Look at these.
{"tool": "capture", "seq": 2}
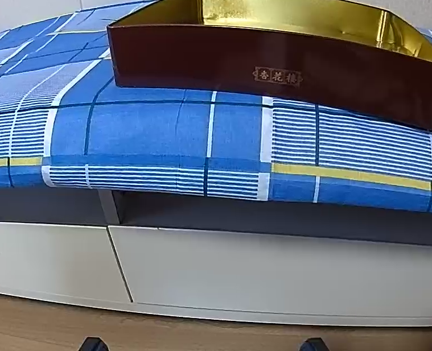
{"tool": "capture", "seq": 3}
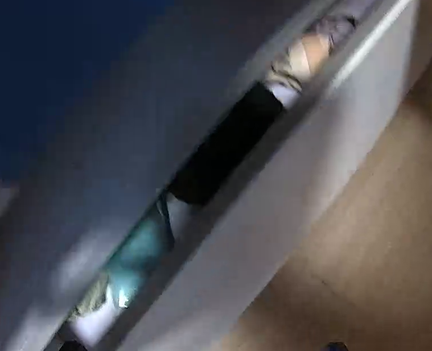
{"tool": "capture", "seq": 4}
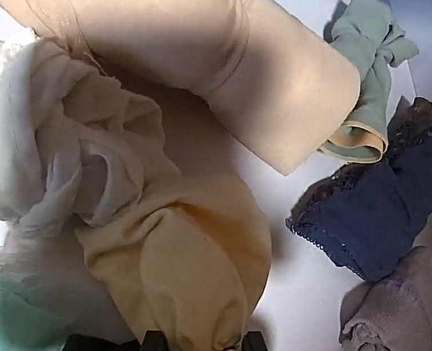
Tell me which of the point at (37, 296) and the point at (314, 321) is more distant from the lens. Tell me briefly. The point at (314, 321).
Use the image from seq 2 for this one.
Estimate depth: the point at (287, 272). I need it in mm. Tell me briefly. Maybe 393 mm.
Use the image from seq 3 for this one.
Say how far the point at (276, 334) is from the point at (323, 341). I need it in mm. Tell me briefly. The distance is about 53 mm.
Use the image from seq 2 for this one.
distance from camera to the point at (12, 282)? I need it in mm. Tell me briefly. Maybe 467 mm.
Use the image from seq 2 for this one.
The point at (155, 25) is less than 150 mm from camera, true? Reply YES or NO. NO.
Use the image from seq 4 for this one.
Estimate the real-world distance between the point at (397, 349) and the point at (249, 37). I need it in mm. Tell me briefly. Around 240 mm, point to point.
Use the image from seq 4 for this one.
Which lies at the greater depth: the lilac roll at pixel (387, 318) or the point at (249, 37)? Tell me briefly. Probably the lilac roll at pixel (387, 318).
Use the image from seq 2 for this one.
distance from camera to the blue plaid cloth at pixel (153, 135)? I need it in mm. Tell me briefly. 258 mm.
